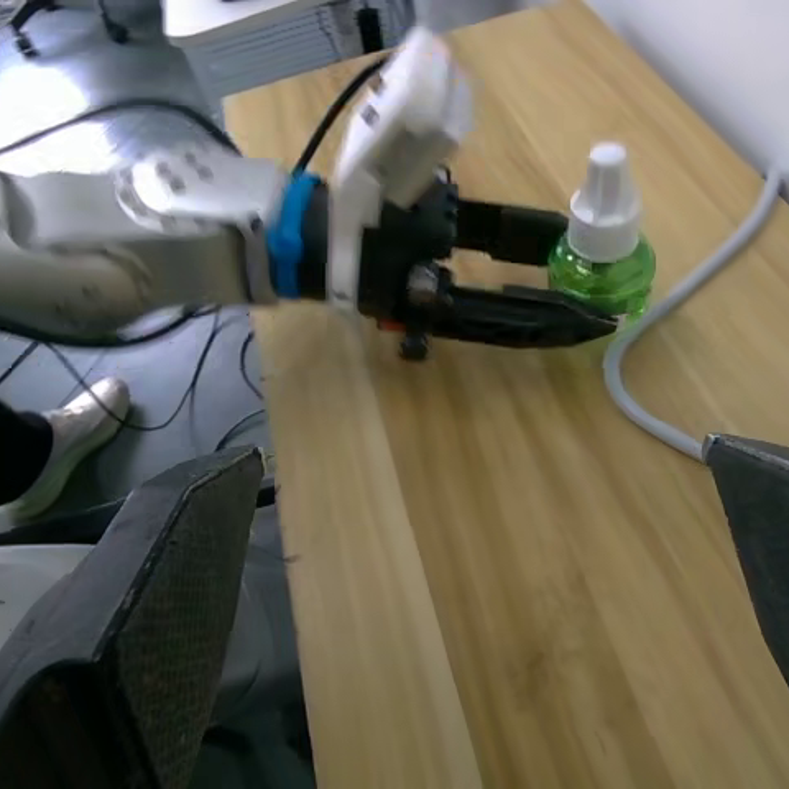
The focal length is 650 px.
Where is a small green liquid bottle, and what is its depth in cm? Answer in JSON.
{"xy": [602, 263], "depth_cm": 27.6}
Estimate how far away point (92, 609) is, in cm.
6.1
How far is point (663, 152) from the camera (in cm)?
36.6
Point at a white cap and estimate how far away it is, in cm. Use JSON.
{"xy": [605, 206], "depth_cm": 25.8}
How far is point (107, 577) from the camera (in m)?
0.07
